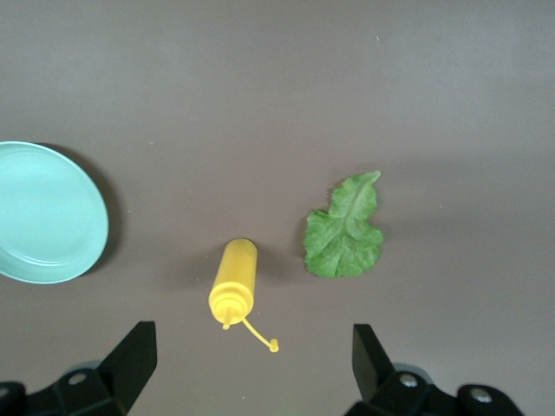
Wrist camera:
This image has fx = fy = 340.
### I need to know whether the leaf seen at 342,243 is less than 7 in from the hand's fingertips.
no

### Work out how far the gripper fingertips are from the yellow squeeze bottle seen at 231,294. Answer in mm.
191 mm from the fingertips.

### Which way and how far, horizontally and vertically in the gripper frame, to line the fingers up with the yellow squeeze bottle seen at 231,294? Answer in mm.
Go 37 mm left and 50 mm down.

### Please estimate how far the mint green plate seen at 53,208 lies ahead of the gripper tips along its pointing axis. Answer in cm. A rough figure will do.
Around 30 cm forward.

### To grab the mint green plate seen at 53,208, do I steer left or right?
left

